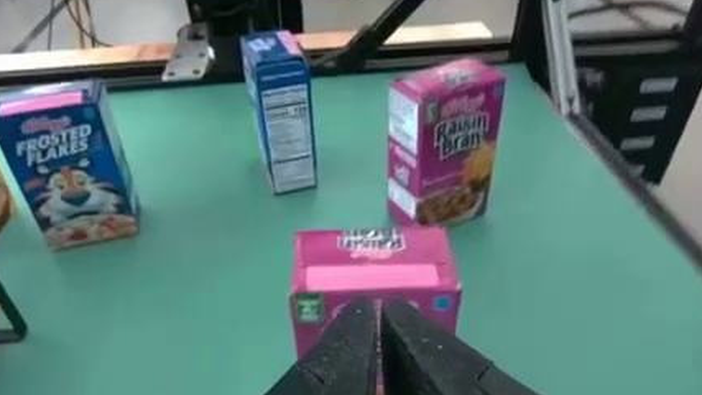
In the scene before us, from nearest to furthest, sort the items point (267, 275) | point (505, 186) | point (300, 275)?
point (300, 275), point (267, 275), point (505, 186)

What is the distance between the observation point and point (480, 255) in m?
0.411

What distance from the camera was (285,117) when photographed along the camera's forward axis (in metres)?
0.434

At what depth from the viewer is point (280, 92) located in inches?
16.55

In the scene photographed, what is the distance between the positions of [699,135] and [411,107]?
225.4 cm

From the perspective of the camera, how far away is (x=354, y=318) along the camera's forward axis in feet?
0.301

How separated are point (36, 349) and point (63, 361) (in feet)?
0.078

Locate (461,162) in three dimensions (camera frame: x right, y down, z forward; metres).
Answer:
(0.081, -0.026, 0.402)

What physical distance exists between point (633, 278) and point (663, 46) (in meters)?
0.429

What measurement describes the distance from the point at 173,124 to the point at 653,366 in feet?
1.602

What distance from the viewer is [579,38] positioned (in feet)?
2.301

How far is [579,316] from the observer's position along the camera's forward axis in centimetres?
36.1

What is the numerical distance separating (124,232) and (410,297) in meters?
0.294

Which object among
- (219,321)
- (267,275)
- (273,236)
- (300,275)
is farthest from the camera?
(273,236)

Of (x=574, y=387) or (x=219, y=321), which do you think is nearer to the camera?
(x=574, y=387)

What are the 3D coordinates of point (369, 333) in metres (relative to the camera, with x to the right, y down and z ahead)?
(0.003, 0.022, 0.085)

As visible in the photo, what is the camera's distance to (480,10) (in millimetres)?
3101

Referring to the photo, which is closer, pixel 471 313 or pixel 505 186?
pixel 471 313

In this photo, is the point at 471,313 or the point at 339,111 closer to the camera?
the point at 471,313

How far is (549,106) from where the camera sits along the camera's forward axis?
0.598 meters

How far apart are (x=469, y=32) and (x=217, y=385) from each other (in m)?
0.634

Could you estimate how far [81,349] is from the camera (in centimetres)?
33.9

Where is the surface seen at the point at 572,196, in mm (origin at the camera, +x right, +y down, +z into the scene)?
(192, 0, 469)
